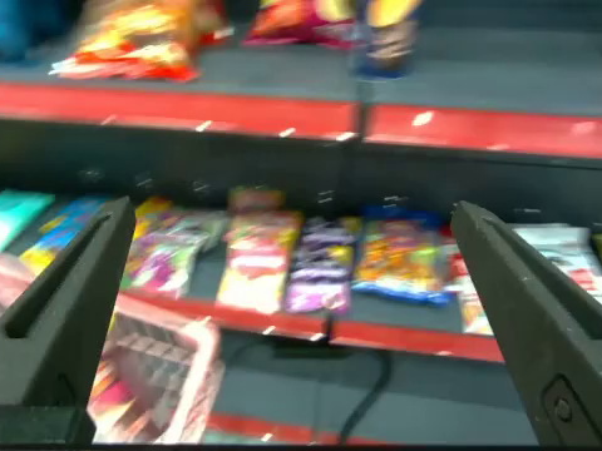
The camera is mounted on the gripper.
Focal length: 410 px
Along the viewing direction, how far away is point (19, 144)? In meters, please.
Roughly 0.860m.
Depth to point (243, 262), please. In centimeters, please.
Somewhere near 75.9cm.
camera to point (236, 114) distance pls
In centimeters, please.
The camera is 44.9cm from point (236, 114).
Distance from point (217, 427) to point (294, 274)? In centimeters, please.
47.1cm or so.
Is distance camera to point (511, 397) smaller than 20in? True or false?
False.
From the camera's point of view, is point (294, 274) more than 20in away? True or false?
True.
